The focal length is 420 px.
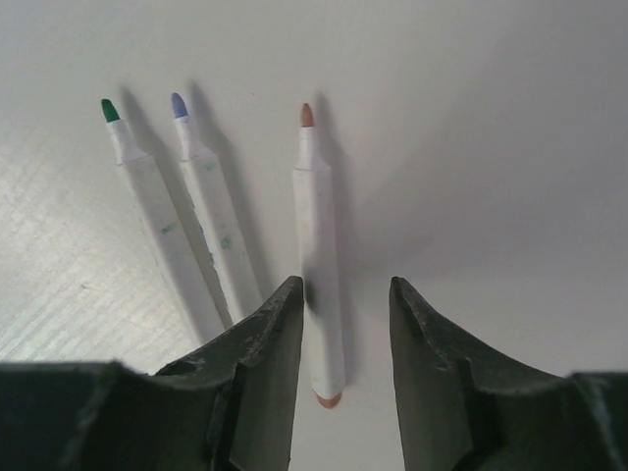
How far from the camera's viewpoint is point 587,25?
0.402 feet

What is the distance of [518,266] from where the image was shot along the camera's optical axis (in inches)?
5.88

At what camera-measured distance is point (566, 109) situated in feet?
0.429

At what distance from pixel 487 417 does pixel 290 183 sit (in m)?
0.111

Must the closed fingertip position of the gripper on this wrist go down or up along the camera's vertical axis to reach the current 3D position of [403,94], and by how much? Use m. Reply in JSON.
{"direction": "up", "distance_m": 0.062}

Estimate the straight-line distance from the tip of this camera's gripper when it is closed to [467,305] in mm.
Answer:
48

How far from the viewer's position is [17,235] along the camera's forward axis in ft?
0.528

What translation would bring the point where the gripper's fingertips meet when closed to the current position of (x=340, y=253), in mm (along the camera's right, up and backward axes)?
(-2, 10, -4)

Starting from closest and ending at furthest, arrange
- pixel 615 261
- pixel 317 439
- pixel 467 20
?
pixel 467 20
pixel 615 261
pixel 317 439

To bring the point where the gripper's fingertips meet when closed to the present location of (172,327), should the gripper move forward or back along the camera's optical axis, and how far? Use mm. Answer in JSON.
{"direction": "forward", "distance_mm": 19}

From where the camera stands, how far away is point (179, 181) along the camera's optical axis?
14.9cm

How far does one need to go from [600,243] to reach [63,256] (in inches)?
7.71

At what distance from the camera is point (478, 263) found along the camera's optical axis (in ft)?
0.492

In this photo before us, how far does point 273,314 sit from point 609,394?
0.270 ft

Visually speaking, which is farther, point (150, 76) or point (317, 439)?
point (317, 439)

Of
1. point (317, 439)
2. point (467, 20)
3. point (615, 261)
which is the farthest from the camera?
point (317, 439)

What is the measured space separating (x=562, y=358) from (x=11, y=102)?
0.218 metres

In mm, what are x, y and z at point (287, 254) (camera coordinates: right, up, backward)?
(-9, -7, -155)

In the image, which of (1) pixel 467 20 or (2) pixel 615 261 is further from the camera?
(2) pixel 615 261

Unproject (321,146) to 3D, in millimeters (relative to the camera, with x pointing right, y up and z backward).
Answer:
(3, 30, -142)

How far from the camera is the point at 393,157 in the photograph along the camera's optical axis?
0.461 ft

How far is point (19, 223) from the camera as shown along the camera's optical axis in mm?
159

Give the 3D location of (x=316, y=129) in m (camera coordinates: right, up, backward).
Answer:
(0.001, 0.035, -0.140)

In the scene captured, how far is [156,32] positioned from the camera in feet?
0.442

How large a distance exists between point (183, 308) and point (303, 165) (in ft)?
0.223

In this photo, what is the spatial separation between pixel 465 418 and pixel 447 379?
0.056 feet

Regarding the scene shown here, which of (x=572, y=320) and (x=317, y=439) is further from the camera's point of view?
(x=317, y=439)
